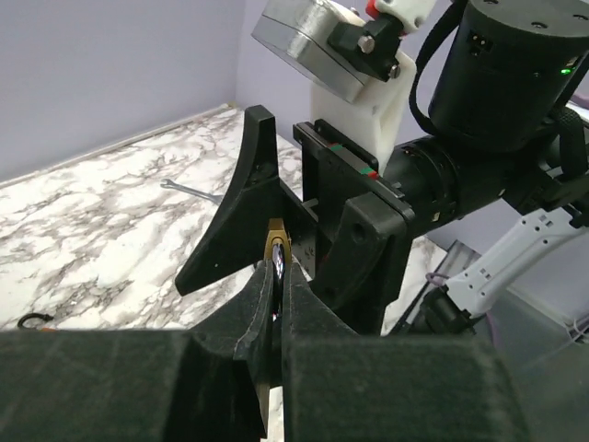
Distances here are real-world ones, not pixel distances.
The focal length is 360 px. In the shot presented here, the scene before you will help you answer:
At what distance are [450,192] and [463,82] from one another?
0.190 ft

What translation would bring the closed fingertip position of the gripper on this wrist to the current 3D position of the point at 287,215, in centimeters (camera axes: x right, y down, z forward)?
(0.0, -2.5, 8.5)

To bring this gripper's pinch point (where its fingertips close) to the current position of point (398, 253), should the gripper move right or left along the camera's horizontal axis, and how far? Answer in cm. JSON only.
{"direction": "right", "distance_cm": 4.5}

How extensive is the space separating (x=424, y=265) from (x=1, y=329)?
763 mm

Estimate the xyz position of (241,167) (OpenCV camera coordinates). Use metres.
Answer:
(-0.032, -0.034, 0.208)

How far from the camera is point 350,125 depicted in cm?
16.6

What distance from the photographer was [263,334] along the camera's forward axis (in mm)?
81

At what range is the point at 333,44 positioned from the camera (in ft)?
0.429

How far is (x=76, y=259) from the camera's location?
613mm

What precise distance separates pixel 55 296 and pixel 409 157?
590 millimetres

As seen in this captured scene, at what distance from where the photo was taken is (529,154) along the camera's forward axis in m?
0.216

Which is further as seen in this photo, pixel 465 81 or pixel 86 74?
pixel 86 74

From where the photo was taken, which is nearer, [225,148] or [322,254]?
[322,254]

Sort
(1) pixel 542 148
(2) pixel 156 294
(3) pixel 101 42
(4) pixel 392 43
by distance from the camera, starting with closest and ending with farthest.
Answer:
(4) pixel 392 43 → (1) pixel 542 148 → (2) pixel 156 294 → (3) pixel 101 42

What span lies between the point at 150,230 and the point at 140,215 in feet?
0.142

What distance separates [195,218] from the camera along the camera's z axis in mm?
736

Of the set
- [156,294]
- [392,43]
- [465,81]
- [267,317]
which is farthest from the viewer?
[156,294]

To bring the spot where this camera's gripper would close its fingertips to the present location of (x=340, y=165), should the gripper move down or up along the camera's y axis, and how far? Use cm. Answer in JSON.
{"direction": "up", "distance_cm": 4.6}

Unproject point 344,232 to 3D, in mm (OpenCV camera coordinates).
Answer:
(19, 3, 144)

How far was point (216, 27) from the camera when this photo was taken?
2.885 ft

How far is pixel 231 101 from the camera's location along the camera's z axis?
1.087 meters

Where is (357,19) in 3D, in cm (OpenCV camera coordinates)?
(2.3, -7.7, 13.4)

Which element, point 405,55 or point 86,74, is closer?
point 405,55

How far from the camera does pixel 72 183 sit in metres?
0.723

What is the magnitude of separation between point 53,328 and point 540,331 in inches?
35.26

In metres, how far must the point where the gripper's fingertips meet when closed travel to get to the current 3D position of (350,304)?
0.044

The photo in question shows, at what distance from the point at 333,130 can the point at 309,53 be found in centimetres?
5.0
